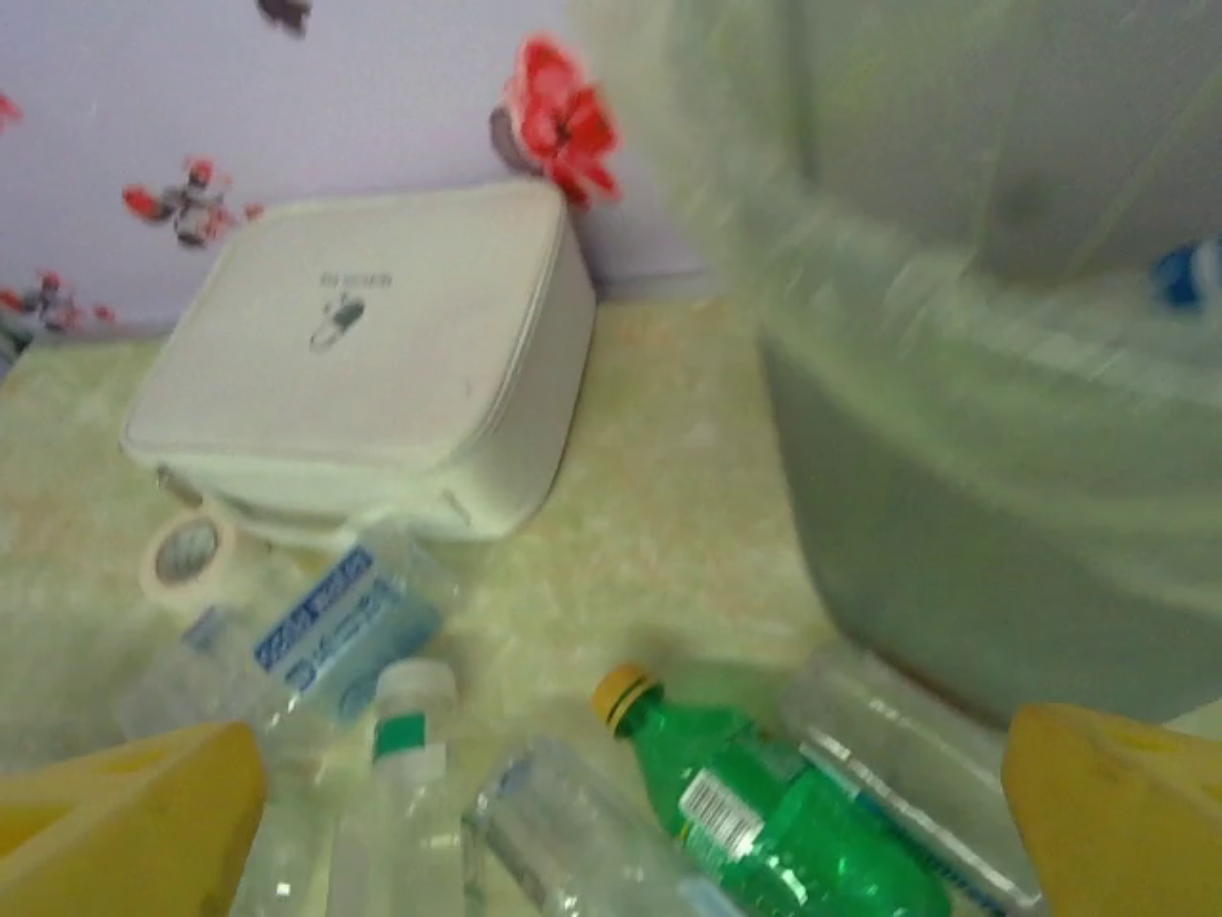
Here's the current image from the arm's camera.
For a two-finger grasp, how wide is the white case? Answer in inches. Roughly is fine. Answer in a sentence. The white case has a width of 11in.
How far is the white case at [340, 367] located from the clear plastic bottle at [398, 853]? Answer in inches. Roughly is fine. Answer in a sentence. The white case at [340, 367] and the clear plastic bottle at [398, 853] sit about 10in from each other.
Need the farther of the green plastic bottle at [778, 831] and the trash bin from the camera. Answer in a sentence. Of the green plastic bottle at [778, 831] and the trash bin, the more remote from the camera is the trash bin.
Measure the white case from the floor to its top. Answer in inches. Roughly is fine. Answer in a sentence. As it sits, the white case is 4in tall.
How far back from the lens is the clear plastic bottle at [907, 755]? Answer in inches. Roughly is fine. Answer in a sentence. The clear plastic bottle at [907, 755] is at a depth of 11in.
